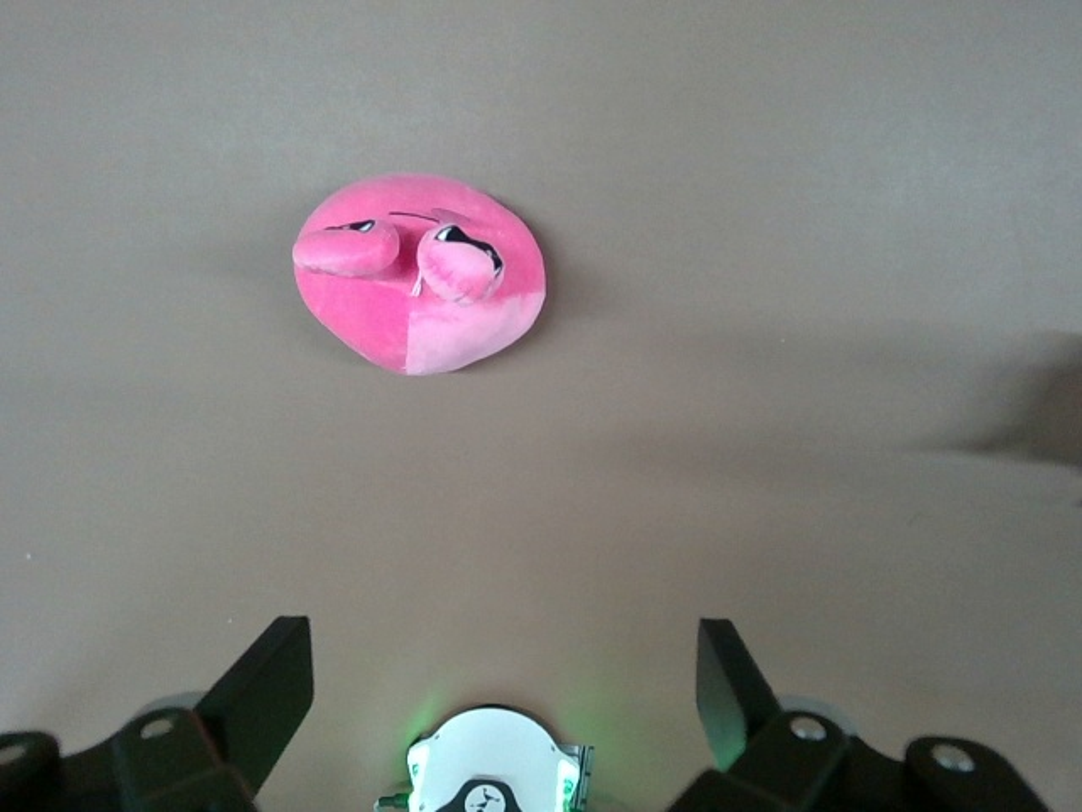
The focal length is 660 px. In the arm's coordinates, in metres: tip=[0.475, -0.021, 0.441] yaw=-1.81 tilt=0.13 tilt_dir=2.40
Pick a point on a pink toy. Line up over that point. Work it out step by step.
Pink toy: at (423, 279)
Where the gripper would land: (565, 383)
Gap right in the picture ≈ -0.085 m
Gap up in the picture ≈ 0.094 m
Picture right, in the arm's axes = (cos(yaw), sin(yaw)) = (cos(-1.81), sin(-1.81)) = (-0.237, -0.972)
Picture up, in the arm's axes = (-sin(yaw), cos(yaw)) = (0.972, -0.237)
Move = gap right * picture right + gap up * picture up = -0.085 * (-0.237, -0.972) + 0.094 * (0.972, -0.237) = (0.112, 0.060) m
New position = tip + move = (0.475, -0.021) + (0.112, 0.060) = (0.587, 0.039) m
Length of the move = sqrt(0.112^2 + 0.060^2) = 0.127 m
Lined up to begin with (within 0.02 m)? 0.127 >= 0.02, so no
